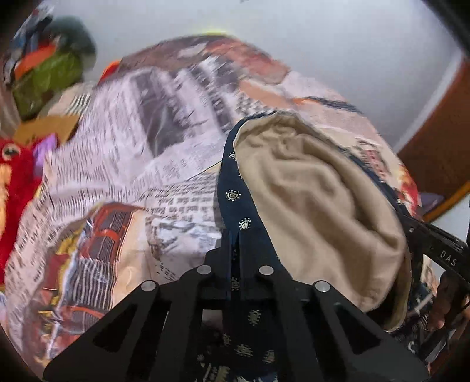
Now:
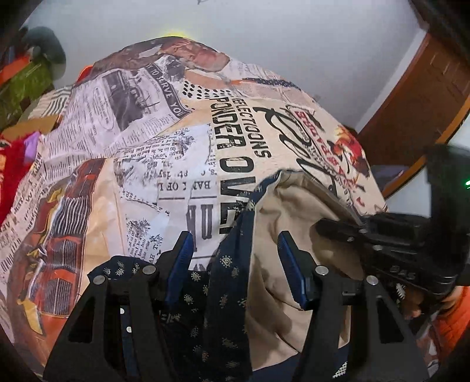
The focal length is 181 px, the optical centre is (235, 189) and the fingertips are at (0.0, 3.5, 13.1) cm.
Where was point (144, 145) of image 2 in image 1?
[188, 191]
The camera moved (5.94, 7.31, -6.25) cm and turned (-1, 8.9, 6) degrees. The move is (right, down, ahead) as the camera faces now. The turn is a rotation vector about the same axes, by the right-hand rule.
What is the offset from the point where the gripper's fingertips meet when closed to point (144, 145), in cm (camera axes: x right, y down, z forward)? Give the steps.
Match in image 1: (188, 191)
Lens distortion: too large to triangulate
Estimated depth ≈ 24.5 cm
Right of the camera ≈ -14.0 cm
Down from the camera ≈ -6.7 cm
From the fingertips = (right, down, depth) − fingertips = (-14.0, -6.7, 24.5) − (0.0, 3.5, 13.1) = (-14.0, -10.2, 11.4) cm
If I closed now, would that point be between the fingertips? no
